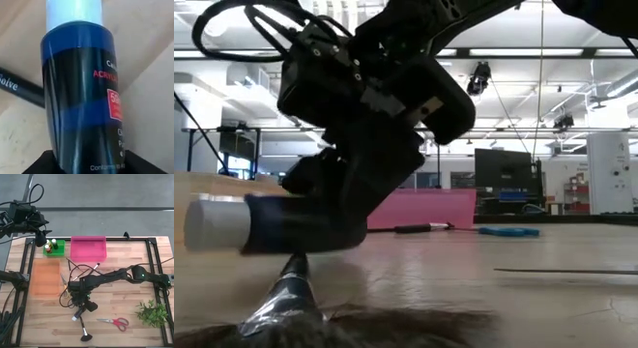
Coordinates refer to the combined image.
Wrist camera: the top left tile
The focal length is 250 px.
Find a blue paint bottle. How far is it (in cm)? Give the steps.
Position in the image: (81, 101)
Edge pixels: (45, 105), (119, 99)
Span in the image = sqrt((119 - 45)^2 + (105 - 99)^2) = 74 px
Real span: about 3.0 cm
Distance from the camera = focal length * real span / span in the image = 250 * 3.0 / 74 = 10.1 cm
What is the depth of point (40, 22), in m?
0.158
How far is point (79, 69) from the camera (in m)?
0.097
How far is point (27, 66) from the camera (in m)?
0.152
